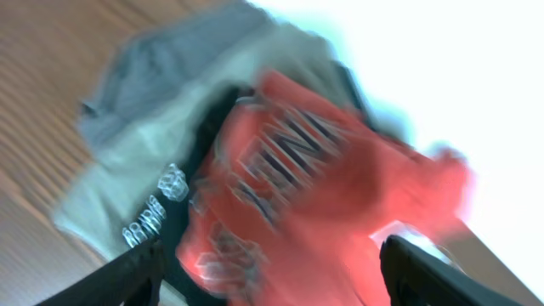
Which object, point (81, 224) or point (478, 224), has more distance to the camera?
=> Point (478, 224)
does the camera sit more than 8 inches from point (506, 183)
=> Yes
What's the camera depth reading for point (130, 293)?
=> Roughly 2.9 inches
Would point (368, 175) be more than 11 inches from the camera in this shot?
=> No
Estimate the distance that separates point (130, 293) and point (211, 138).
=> Roughly 6.6 inches
